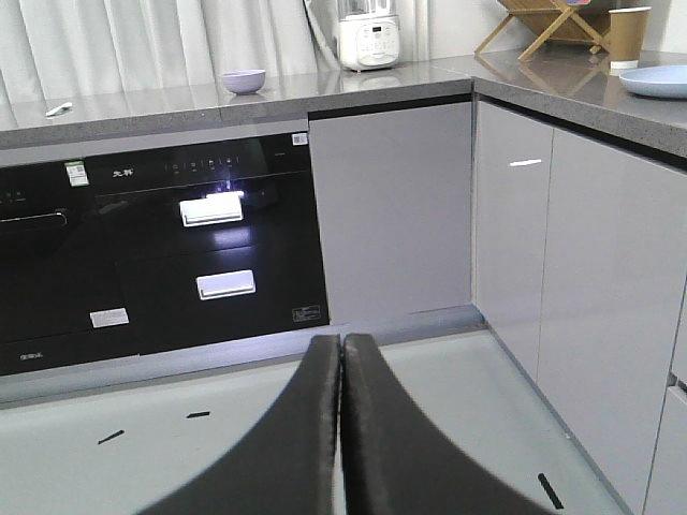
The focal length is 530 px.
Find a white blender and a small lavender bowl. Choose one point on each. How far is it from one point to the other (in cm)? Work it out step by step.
White blender: at (367, 32), depth ≈ 176.5 cm
Small lavender bowl: at (244, 82), depth ≈ 150.8 cm
Difference across the image ≈ 43.1 cm
Depth difference = 176.5 − 150.8 = 25.7 cm
Straight-line distance = √(difference across the image² + depth difference²) = √(43.1² + 25.7²) = 50.2 cm
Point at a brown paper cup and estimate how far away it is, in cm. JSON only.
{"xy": [628, 37], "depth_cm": 126.6}
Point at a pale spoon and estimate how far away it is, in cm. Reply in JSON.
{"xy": [59, 111], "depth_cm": 155.0}
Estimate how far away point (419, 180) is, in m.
1.550
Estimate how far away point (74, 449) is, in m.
1.457
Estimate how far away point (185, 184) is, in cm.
146.1
